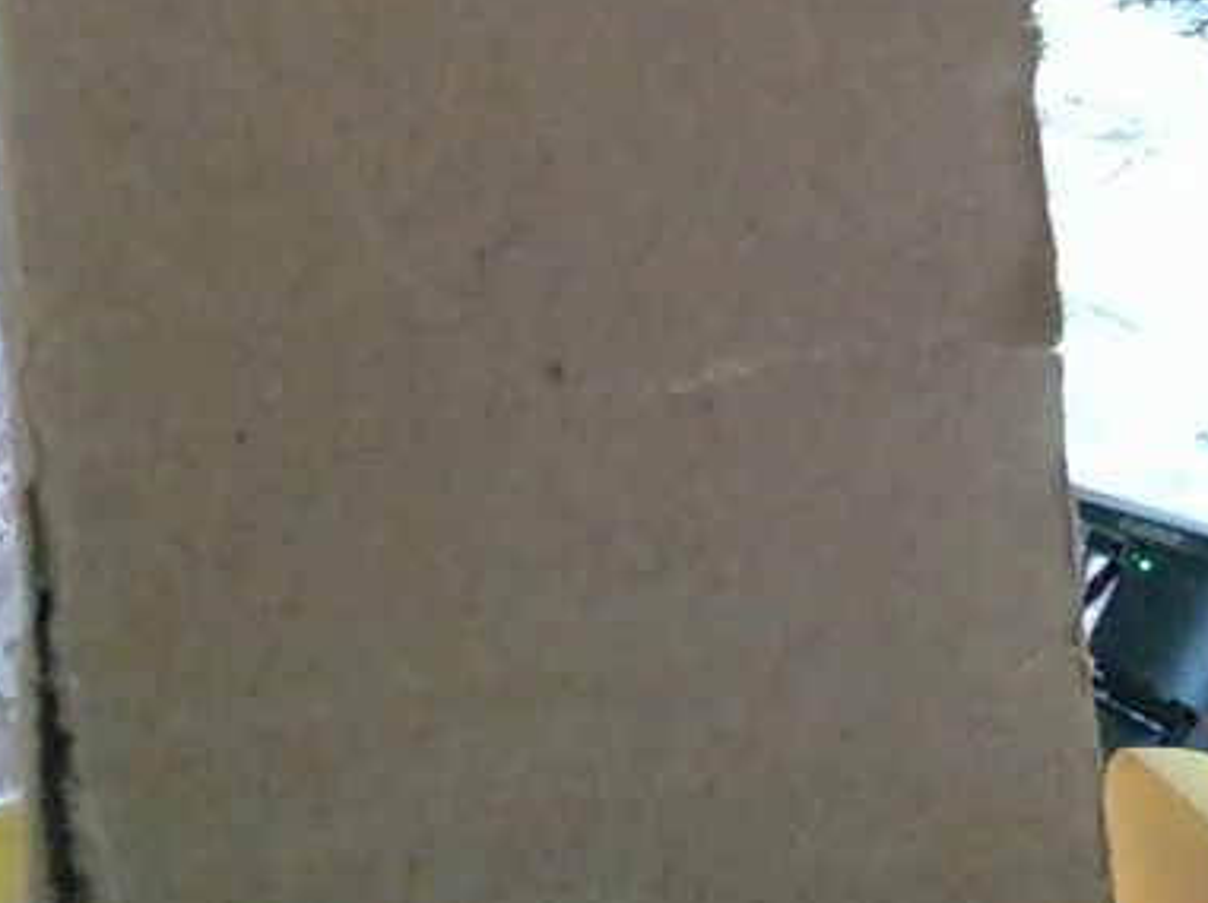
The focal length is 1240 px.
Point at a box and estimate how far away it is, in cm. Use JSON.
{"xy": [562, 698], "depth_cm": 6.2}
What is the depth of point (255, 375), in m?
0.06
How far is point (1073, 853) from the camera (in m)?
0.07
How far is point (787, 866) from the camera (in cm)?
6.4
